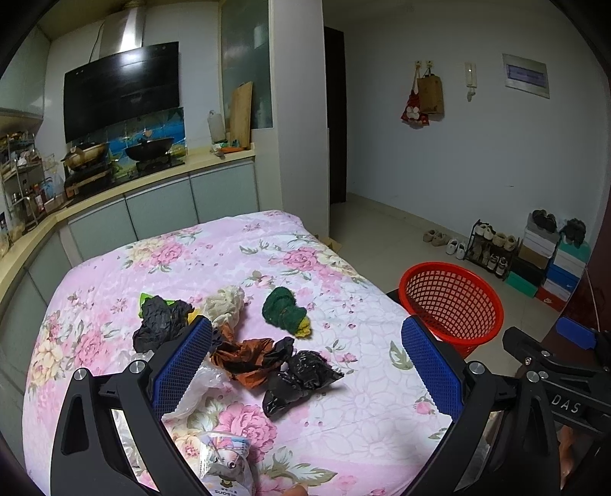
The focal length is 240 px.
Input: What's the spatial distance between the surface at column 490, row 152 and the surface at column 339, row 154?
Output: 1.57 meters
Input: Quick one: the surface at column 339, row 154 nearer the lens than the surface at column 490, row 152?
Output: no
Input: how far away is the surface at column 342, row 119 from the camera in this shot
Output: 2.20 meters
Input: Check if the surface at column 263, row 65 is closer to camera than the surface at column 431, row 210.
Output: yes
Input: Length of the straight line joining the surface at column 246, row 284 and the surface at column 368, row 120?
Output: 2.30 meters
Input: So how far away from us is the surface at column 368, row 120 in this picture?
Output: 2.04 meters
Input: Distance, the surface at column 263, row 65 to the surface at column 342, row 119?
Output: 1.54 meters
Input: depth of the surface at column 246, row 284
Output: 0.37 meters
